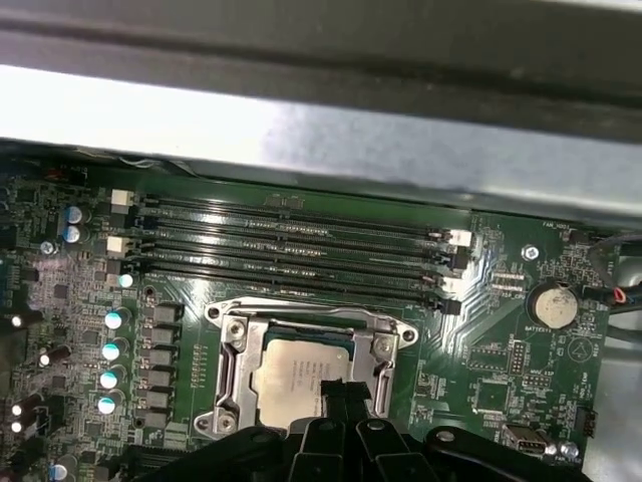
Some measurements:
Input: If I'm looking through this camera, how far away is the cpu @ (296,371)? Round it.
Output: 19 centimetres
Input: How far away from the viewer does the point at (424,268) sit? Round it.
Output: 19 centimetres
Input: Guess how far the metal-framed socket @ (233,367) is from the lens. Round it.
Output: 19 centimetres
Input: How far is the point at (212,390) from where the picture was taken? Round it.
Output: 20 centimetres
